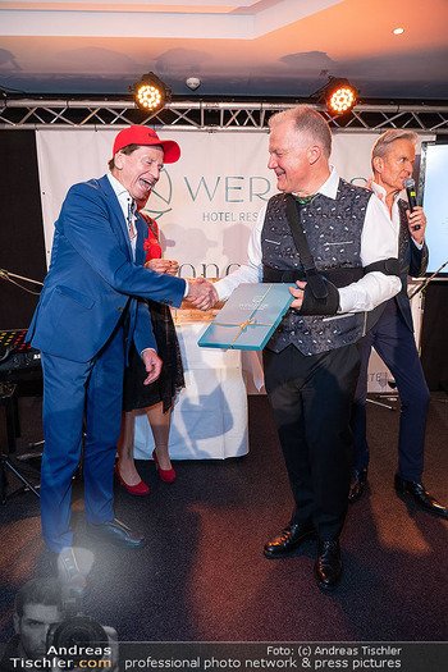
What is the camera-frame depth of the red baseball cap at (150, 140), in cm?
164.3
